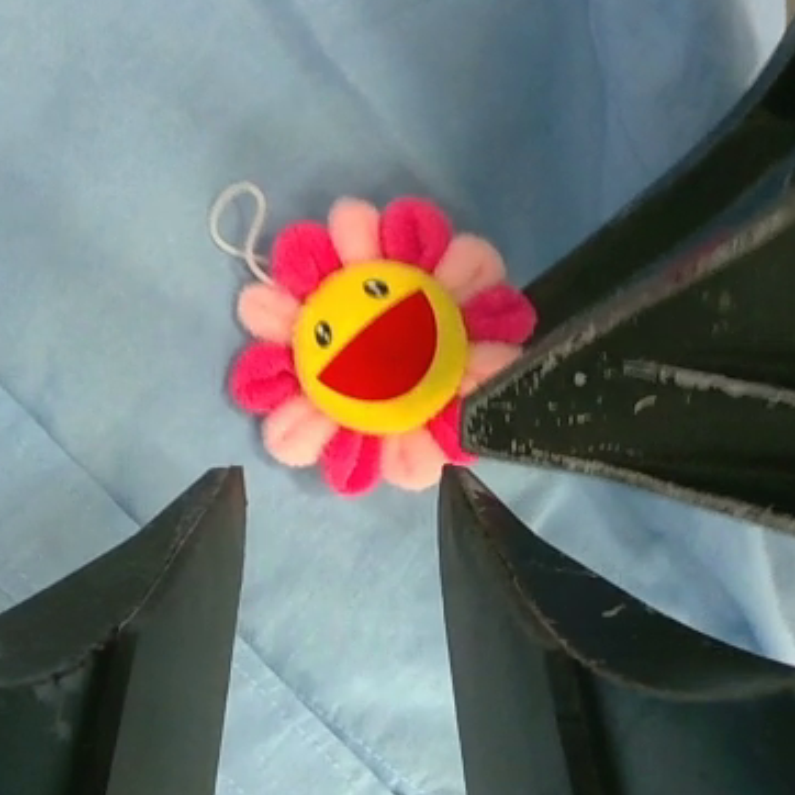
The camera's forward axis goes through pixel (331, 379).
- What are the components, in centimetres, of the vector that starts at the fingertips and ends at the pink flower brooch? Use camera axes x right, y up, z backward.
= [1.2, 3.4, -5.0]
